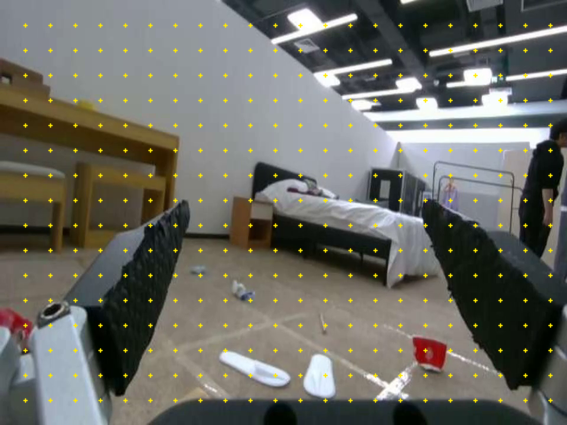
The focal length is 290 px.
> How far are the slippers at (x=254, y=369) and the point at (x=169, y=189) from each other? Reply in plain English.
About 6.2 feet apart.
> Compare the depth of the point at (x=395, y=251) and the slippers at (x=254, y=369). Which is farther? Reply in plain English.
The farther one is the point at (x=395, y=251).
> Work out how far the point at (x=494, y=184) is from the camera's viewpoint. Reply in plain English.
Depth: 18.2 feet.
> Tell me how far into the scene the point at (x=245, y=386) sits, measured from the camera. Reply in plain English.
It's roughly 2.9 feet from the lens.
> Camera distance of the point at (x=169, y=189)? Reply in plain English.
Maybe 8.3 feet.
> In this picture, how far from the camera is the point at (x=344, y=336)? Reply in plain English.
Its depth is about 4.6 feet.
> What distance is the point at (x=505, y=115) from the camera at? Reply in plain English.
Approximately 23.8 feet.
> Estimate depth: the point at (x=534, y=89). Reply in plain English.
That's 22.8 feet.
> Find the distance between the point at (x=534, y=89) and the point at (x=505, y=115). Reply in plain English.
~2.2 feet
